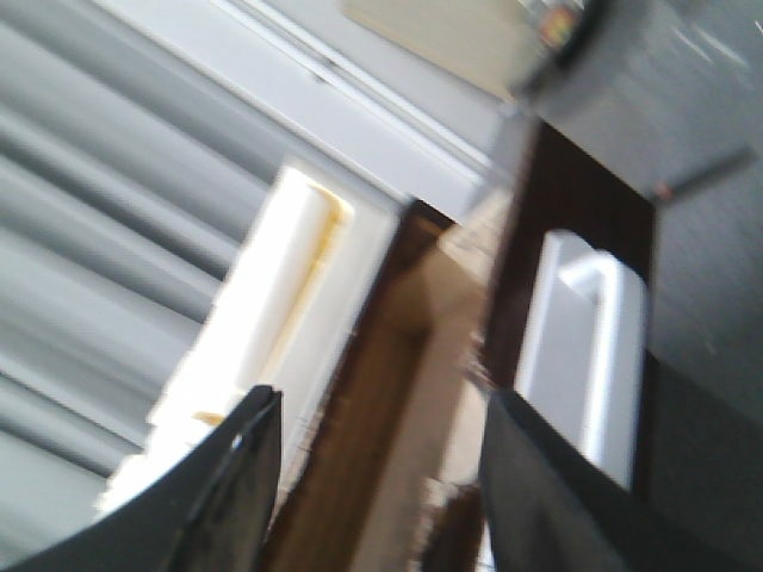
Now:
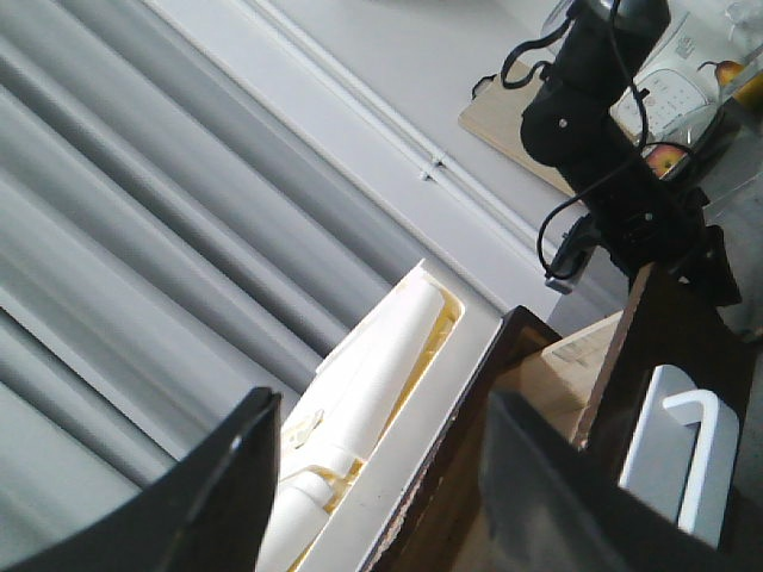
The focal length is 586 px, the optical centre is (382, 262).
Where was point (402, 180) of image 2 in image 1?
[292, 86]
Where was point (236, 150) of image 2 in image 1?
[94, 72]
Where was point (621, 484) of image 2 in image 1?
[525, 375]
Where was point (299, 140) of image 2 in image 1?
[167, 51]
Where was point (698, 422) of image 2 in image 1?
[601, 294]
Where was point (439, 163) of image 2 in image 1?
[329, 62]
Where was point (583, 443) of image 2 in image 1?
[482, 341]
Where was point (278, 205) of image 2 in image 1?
[155, 129]
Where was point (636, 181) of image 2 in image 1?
moved
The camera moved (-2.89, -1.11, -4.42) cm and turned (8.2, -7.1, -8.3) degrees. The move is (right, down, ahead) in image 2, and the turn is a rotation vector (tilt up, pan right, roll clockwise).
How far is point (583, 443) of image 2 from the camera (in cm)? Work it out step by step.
Match in image 1: (482, 341)
Lens distortion: small
Without the rotation = (482, 341) rotated by (-8.2, 7.1, 8.3) degrees = (543, 452)
Parallax in x = 543 - 583 = -40 px
Pixels from centre = 543 - 382 = 161 px
Depth = (focal length × move right - pixels from centre × move ahead) / parallax = (586 × (-2.89) - 161 × (-4.42)) / (-40) = (-1693.54 - (-711.62)) / (-40) = -981.92 / (-40) = 24.5 cm
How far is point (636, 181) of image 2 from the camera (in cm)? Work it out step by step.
Match in image 1: it moved, so can't triangulate
Depth ≈ 44.4 cm
